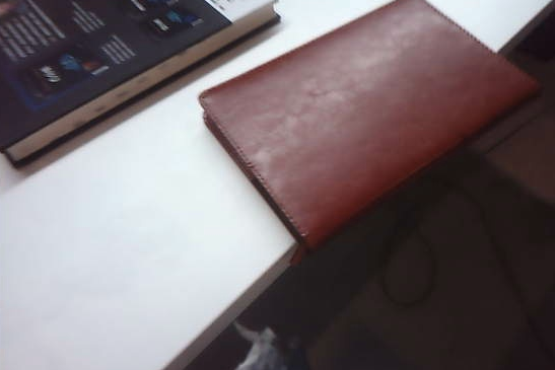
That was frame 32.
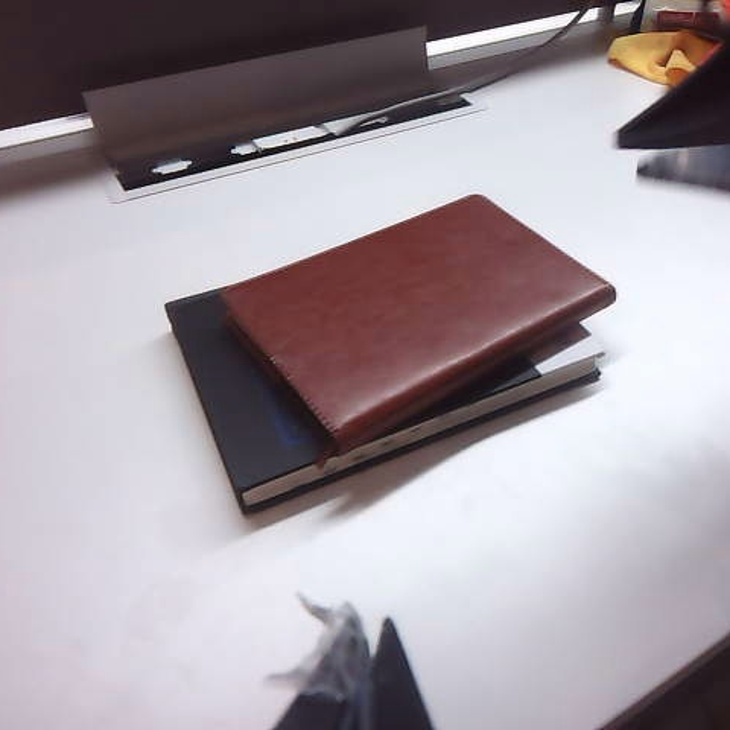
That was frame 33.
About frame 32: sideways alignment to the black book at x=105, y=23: Left: 17.4 cm.
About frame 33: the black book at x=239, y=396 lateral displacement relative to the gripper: Left: 10.9 cm.
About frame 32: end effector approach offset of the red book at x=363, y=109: 24.9 cm.
